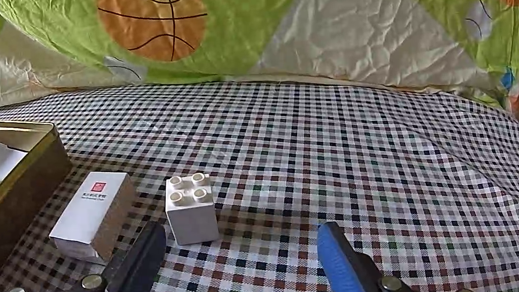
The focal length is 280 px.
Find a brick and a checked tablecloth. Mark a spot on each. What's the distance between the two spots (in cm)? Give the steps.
Brick: pixel (192, 211), depth ≈ 17.2 cm
Checked tablecloth: pixel (374, 181), depth ≈ 23.0 cm
Offset across the image ≈ 15.1 cm
Depth offset = 23.0 - 17.2 = 5.8 cm
Distance = √(offset across the image² + depth offset²) = √(15.1² + 5.8²) = 16.2 cm
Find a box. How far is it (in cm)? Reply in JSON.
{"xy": [91, 220], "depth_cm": 17.7}
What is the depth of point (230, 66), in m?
0.370
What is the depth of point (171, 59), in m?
0.364
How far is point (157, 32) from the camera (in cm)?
33.7
